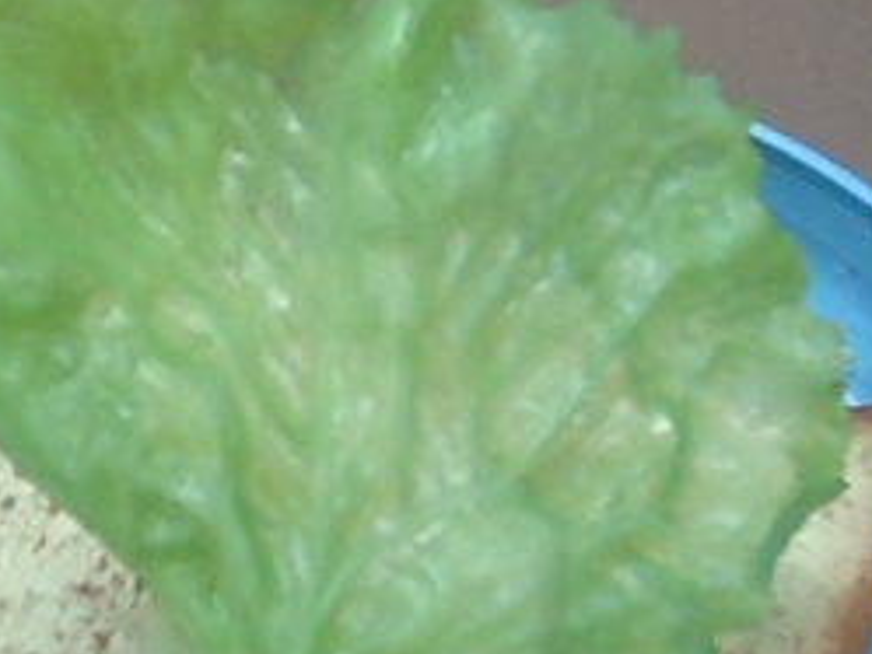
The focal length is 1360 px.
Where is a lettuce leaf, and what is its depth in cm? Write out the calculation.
Location: (383, 302)
Edges: (61, 503), (750, 136)
Size in pixels = sqrt((750 - 61)**2 + (503 - 136)**2) = 781 px
Physical size ~ 8.0 cm
Depth = focal length * physical size / size in pixels = 1360 * 8.0 / 781 = 13.9 cm
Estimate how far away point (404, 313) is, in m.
0.134
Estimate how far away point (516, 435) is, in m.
0.138
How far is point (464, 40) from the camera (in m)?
0.139
